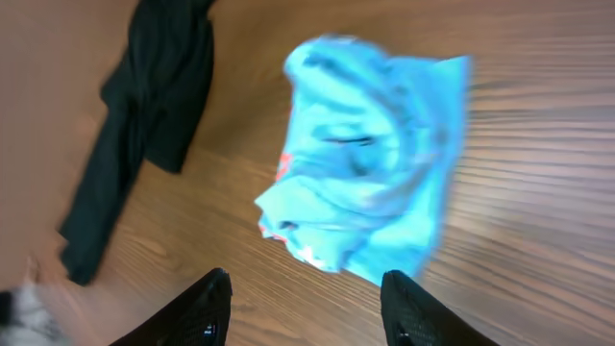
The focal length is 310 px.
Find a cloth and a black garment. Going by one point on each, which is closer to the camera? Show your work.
Cloth: pixel (353, 205), depth ≈ 23.5 cm
Black garment: pixel (155, 90), depth ≈ 52.0 cm
Compare the depths: 23.5 < 52.0
Answer: cloth
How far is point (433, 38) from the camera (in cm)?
29.1
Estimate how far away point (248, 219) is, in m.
0.39
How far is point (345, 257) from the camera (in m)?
0.29
